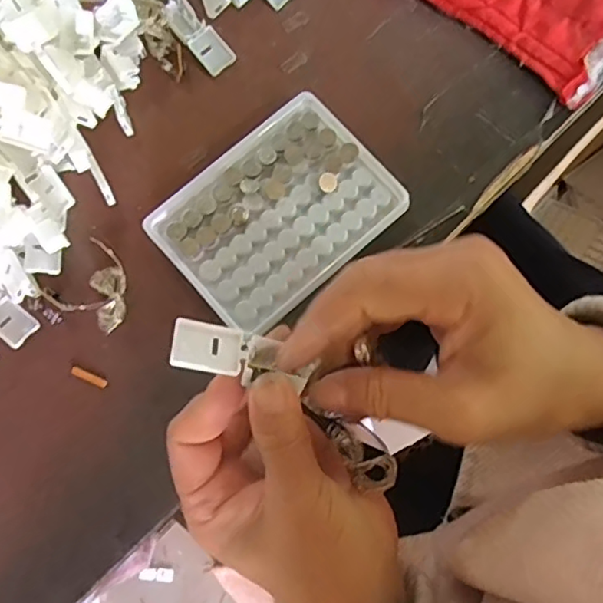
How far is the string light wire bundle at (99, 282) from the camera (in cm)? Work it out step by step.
Edges: (114, 253), (58, 310)
Physical size ≈ 4.8 cm
Size in pixels = sqrt((114 - 58)^2 + (310 - 253)^2) = 80 px
Focal length ≈ 590 px
Distance from the camera = focal length * physical size / size in pixels = 590 * 4.8 / 80 = 35.4 cm
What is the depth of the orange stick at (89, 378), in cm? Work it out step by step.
Edges: (70, 369), (107, 385)
Physical size ≈ 2.4 cm
Size in pixels = sqrt((107 - 70)^2 + (385 - 369)^2) = 40 px
Distance from the camera = focal length * physical size / size in pixels = 590 * 2.4 / 40 = 35.4 cm
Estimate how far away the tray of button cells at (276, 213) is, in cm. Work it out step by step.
Edges: (193, 286), (361, 141)
Physical size ≈ 13.3 cm
Size in pixels = sqrt((361 - 193)^2 + (286 - 141)^2) = 222 px
Distance from the camera = focal length * physical size / size in pixels = 590 * 13.3 / 222 = 35.3 cm
